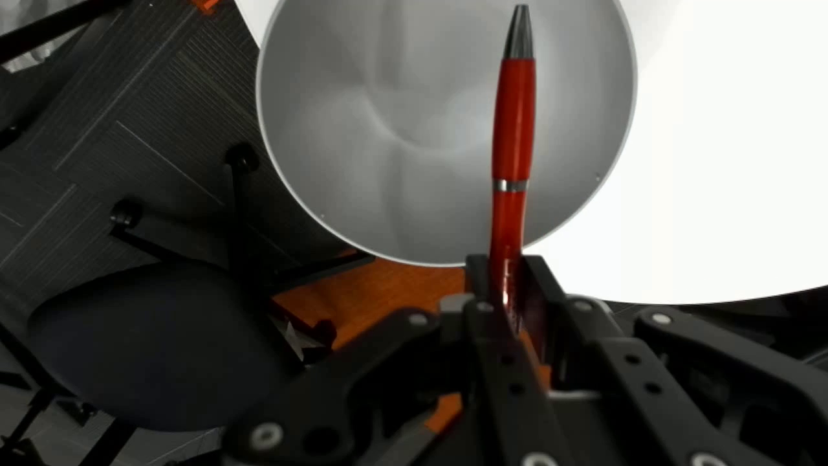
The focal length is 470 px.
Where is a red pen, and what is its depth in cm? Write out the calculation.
Position in the image: (513, 141)
Edges: (492, 167), (530, 169)
Span in pixels = sqrt((530 - 492)^2 + (169 - 167)^2) = 38 px
Physical span: about 1.2 cm
Distance = focal length * physical span / span in pixels = 470 * 1.2 / 38 = 14.8 cm
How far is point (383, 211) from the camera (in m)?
0.278
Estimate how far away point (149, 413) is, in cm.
104.3
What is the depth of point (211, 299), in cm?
82.3
